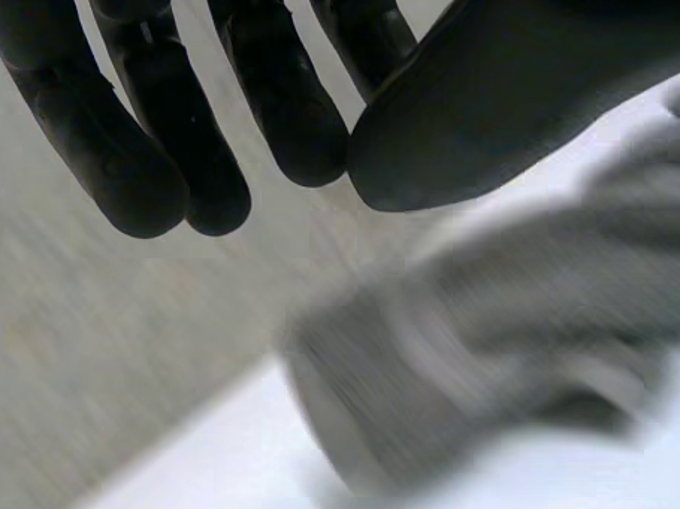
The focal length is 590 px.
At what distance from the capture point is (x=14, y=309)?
51.0cm

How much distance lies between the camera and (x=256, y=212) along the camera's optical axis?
0.603 meters

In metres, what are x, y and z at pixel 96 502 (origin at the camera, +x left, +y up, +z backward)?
(0.221, -0.225, -0.524)

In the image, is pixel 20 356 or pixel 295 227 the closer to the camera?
pixel 20 356

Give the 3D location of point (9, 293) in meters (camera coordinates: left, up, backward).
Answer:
(0.294, -0.035, -0.507)

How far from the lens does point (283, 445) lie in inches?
17.58

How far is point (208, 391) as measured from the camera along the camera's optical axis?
0.585m

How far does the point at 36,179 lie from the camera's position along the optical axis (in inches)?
20.20

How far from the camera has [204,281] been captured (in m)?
0.582

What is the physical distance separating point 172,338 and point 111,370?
0.064 metres

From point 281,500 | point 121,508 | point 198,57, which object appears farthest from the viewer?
point 198,57

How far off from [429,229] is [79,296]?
0.386 m

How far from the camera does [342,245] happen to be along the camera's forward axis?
64.5 centimetres

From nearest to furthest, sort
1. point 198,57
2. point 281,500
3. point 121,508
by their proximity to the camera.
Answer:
point 281,500 → point 121,508 → point 198,57

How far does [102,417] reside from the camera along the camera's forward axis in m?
0.544

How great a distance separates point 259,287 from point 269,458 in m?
0.208

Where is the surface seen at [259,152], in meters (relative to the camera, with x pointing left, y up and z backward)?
(0.084, 0.105, -0.602)

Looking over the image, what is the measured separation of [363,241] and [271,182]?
124mm

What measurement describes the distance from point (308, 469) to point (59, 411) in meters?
0.268

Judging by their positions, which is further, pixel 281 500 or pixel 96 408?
pixel 96 408

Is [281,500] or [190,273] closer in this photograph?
[281,500]

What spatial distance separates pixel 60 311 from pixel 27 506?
0.179m

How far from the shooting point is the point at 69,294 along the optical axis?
52.8 cm
